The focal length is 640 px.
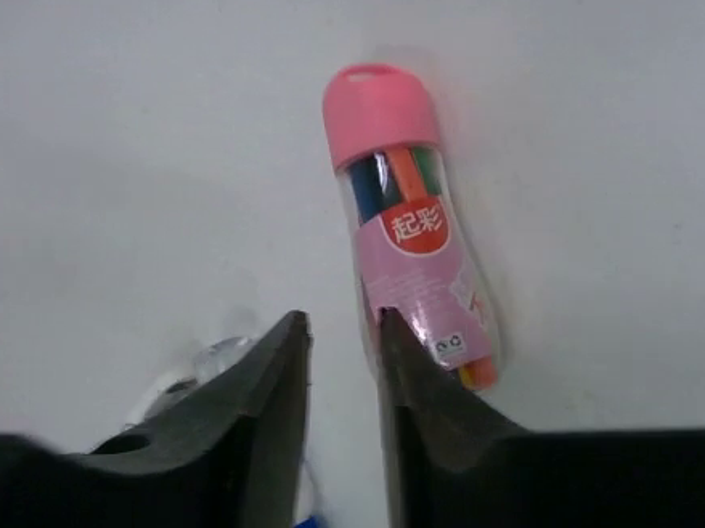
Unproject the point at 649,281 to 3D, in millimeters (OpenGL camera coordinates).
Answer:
(102, -6, -214)

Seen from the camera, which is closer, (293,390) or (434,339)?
(293,390)

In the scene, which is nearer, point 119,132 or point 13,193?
point 119,132

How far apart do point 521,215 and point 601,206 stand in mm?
31

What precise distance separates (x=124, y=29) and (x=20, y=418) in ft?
1.043

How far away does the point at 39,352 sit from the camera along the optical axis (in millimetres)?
491

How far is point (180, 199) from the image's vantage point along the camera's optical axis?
14.78 inches

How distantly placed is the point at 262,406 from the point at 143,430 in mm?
19

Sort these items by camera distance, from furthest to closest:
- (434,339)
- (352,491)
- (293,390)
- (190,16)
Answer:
(190,16), (352,491), (434,339), (293,390)

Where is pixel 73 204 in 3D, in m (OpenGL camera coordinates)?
(-0.199, 0.042, -0.454)

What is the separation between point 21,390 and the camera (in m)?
0.512

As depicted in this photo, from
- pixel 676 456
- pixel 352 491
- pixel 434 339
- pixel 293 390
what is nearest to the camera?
pixel 676 456

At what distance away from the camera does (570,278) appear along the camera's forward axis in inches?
9.12

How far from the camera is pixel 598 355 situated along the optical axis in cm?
22.6

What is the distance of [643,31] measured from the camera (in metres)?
0.212

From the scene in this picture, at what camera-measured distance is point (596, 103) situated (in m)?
0.223

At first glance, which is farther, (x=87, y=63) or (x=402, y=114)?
(x=87, y=63)

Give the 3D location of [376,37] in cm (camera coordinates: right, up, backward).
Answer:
(1.1, 10.2, -28.3)

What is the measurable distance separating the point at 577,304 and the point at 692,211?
51 mm

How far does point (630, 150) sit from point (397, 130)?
3.28 inches

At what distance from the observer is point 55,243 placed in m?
0.472

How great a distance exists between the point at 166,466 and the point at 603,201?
198 millimetres

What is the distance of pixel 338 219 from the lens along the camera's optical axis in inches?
11.80
